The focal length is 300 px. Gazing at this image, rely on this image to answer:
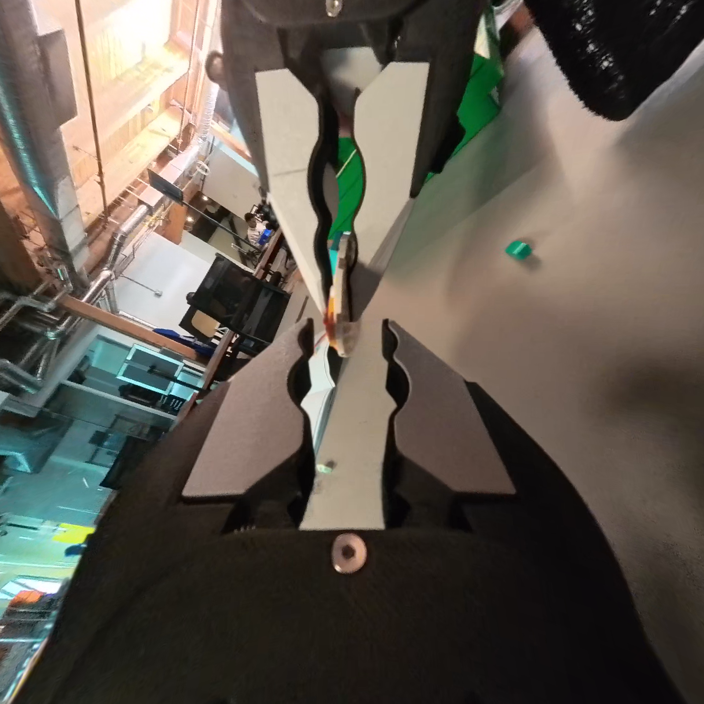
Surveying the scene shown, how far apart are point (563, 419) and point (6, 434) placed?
683.9cm

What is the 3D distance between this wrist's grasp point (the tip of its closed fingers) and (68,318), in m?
5.880

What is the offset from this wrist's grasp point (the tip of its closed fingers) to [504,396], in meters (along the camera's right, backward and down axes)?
(0.083, -0.008, 0.040)

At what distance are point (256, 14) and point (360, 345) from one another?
0.262m

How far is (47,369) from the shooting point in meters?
4.457

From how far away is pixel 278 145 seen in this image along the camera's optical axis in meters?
0.120

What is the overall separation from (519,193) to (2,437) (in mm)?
6848

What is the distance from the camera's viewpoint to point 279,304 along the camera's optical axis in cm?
232.1

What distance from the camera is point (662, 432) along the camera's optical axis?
105 mm

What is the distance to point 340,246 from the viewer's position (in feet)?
0.422

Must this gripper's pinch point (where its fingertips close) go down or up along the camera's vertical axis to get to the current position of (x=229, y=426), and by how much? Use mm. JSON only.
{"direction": "down", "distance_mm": 35}

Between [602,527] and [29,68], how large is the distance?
3621 mm

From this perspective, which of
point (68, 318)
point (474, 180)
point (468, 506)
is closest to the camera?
point (468, 506)

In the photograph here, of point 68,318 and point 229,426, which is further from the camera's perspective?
point 68,318

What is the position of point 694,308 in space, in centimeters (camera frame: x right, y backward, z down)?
(13.1, -11.3, -1.7)

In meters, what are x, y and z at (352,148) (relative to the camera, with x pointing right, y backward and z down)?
(0.002, -0.510, -0.351)

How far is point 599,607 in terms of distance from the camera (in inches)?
1.87

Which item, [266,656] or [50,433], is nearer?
[266,656]

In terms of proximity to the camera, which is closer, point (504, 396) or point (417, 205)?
point (504, 396)

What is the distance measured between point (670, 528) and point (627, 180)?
0.553 feet

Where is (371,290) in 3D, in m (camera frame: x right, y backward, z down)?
(0.010, -0.144, -0.030)

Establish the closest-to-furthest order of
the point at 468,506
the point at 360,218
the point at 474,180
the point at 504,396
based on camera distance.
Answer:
the point at 468,506
the point at 360,218
the point at 504,396
the point at 474,180

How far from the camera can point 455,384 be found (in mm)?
93

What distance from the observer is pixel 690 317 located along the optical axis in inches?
4.43

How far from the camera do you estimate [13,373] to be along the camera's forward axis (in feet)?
12.205

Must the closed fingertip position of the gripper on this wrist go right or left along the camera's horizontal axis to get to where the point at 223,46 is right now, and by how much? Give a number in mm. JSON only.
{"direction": "left", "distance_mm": 48}

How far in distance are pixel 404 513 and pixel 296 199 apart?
0.595 feet
